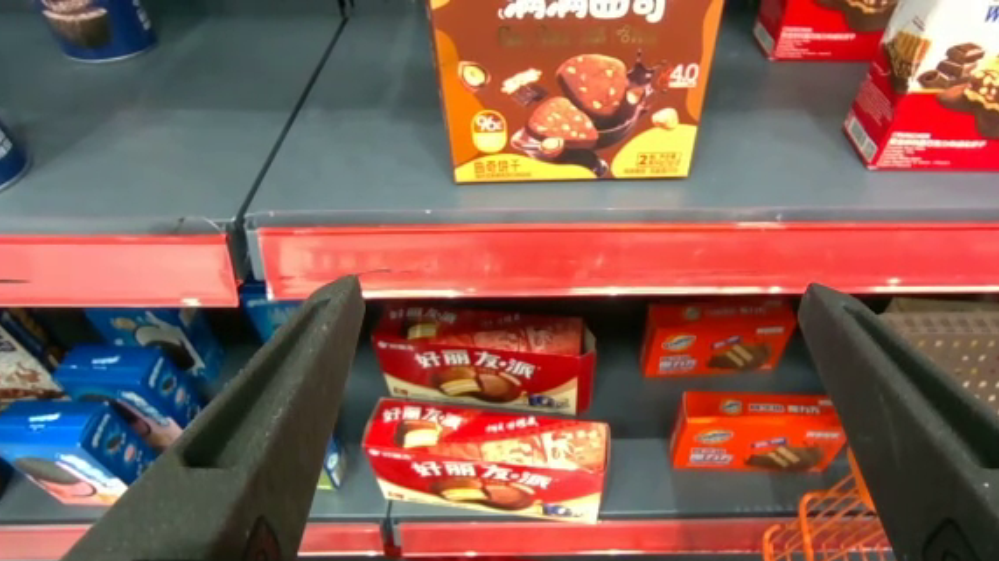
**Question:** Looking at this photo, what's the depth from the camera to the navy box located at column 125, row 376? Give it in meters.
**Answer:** 0.539 m

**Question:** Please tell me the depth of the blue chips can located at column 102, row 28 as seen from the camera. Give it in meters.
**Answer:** 0.394 m

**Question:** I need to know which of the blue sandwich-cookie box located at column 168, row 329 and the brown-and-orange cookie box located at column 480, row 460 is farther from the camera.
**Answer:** the blue sandwich-cookie box

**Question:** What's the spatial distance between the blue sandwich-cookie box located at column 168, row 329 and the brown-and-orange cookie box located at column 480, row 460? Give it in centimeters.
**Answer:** 36.1 cm

